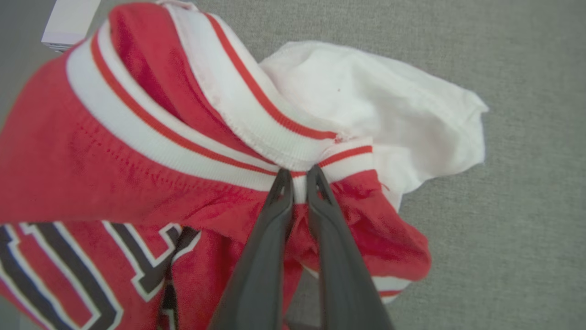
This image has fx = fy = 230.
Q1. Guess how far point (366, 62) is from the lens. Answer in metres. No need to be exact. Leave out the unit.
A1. 0.10

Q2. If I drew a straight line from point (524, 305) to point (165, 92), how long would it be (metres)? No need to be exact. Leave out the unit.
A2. 0.19

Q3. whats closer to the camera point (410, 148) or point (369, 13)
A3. point (410, 148)

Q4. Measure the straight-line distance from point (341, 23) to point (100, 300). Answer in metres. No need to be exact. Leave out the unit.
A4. 0.18

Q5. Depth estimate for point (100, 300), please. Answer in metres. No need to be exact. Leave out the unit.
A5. 0.08

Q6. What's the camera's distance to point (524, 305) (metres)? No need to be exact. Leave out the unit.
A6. 0.11

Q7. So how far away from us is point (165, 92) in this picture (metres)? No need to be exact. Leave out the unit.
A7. 0.08

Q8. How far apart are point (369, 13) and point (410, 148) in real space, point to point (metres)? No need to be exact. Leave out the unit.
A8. 0.09

